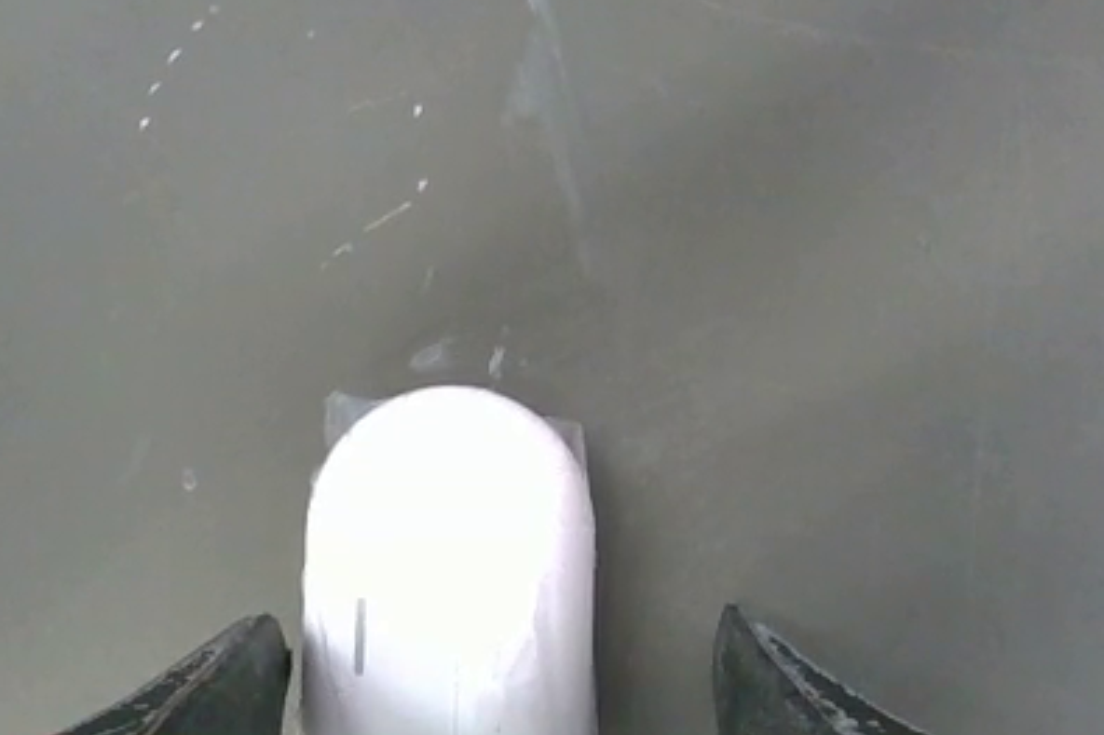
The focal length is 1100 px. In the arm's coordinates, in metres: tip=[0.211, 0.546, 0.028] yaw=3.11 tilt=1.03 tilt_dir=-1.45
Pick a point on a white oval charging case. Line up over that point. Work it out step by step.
White oval charging case: pixel (451, 529)
Going straight down, the gripper lands at: (500, 643)
Gap right in the picture: about -0.001 m
Gap up in the picture: about 0.013 m
Picture right, in the arm's axes = (cos(yaw), sin(yaw)) = (cos(3.11), sin(3.11)) = (-1.000, 0.032)
Picture up, in the arm's axes = (-sin(yaw), cos(yaw)) = (-0.032, -1.000)
Move = gap right * picture right + gap up * picture up = -0.001 * (-1.000, 0.032) + 0.013 * (-0.032, -1.000) = (0.001, -0.013) m
Target = tip + move = (0.211, 0.546) + (0.001, -0.013) = (0.212, 0.533) m
Distance to move = sqrt(0.001^2 + (-0.013)^2) = 0.013 m
Lined up before the move (within 0.02 m)? 0.013 < 0.02, so yes
